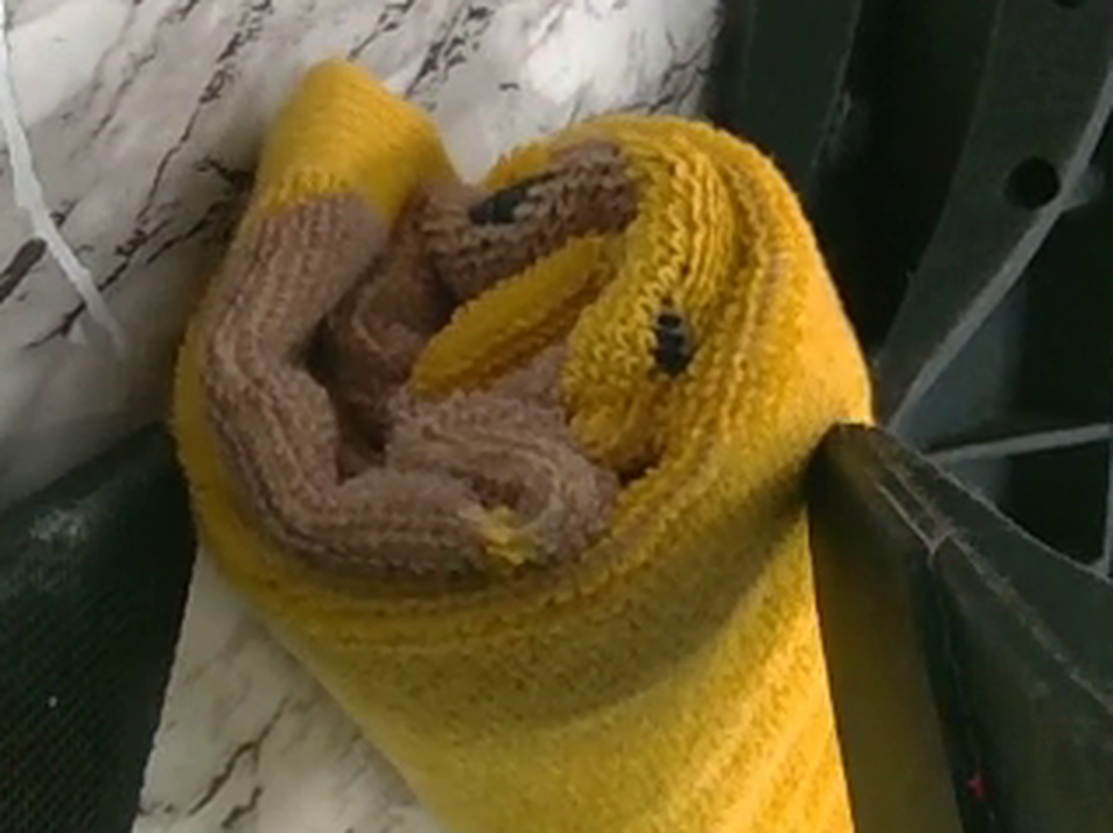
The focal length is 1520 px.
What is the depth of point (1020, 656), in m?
0.088
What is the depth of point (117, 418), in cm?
14.5
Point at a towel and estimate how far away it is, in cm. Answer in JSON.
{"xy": [519, 372], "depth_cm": 14.2}
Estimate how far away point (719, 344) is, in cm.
13.6
